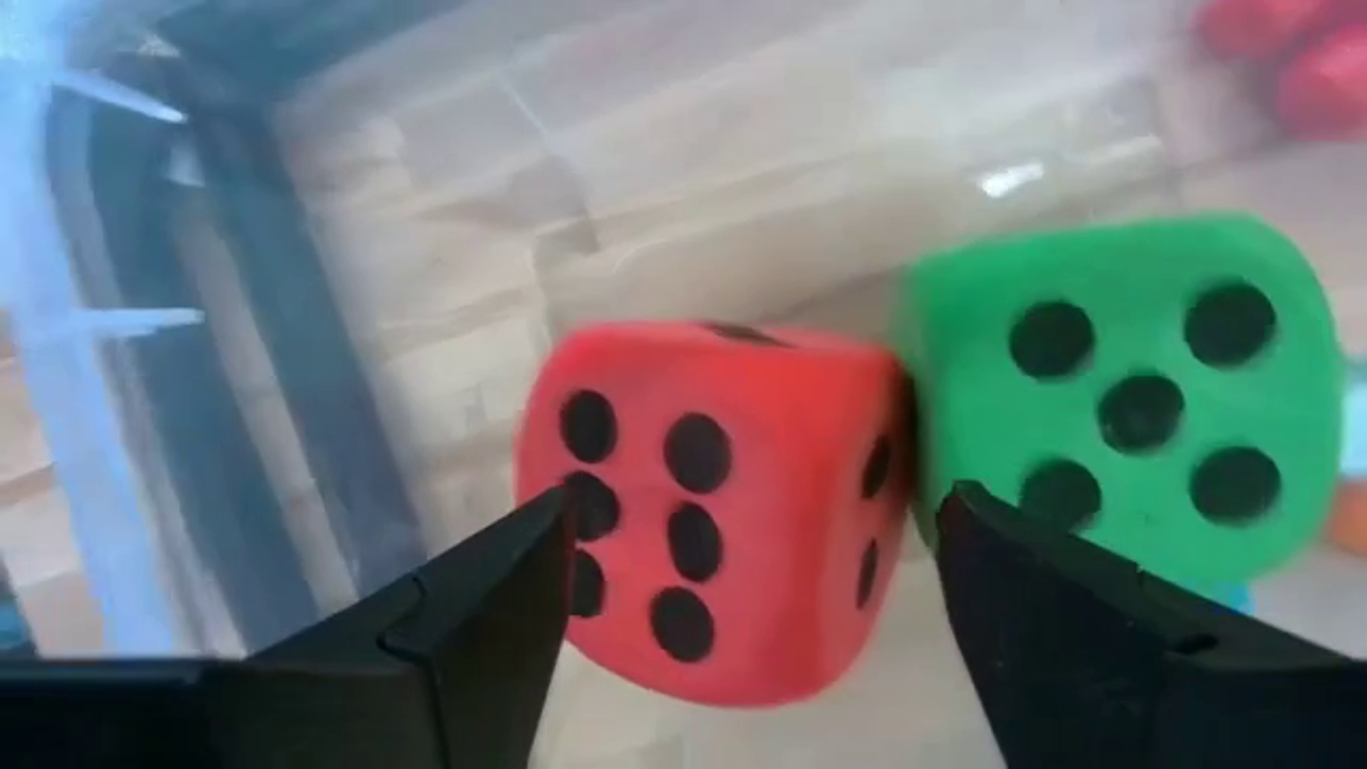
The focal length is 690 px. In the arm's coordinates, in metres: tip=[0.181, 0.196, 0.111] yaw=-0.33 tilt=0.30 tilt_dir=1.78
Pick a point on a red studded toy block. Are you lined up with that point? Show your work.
Red studded toy block: pixel (714, 430)
Going straight down, the gripper lands at: (763, 473)
Offset right in the picture: about -0.010 m
Offset up in the picture: about 0.008 m
Picture right, in the arm's axes = (cos(yaw), sin(yaw)) = (cos(-0.33), sin(-0.33)) = (0.946, -0.324)
Picture up, in the arm's axes = (-sin(yaw), cos(yaw)) = (0.324, 0.946)
Move = offset right * picture right + offset up * picture up = -0.010 * (0.946, -0.324) + 0.008 * (0.324, 0.946) = (-0.007, 0.011) m
Goal = tip + move = (0.181, 0.196) + (-0.007, 0.011) = (0.174, 0.207) m
Distance to move = sqrt((-0.007)^2 + 0.011^2) = 0.013 m
Lined up (within 0.02 m)? 0.013 < 0.02, so yes
